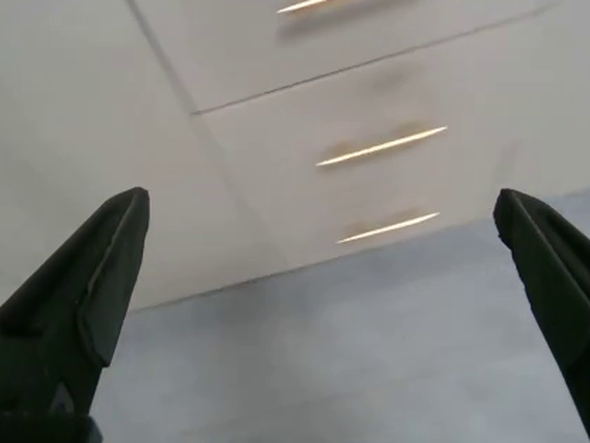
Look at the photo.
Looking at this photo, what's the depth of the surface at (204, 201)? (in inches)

24.0 inches

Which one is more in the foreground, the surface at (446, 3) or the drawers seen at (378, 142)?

the surface at (446, 3)

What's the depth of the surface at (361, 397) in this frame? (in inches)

33.6 inches

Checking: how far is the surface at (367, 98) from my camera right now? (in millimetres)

518 millimetres

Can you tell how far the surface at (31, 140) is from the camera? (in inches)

18.4 inches

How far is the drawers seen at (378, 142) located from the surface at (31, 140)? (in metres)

0.395 metres

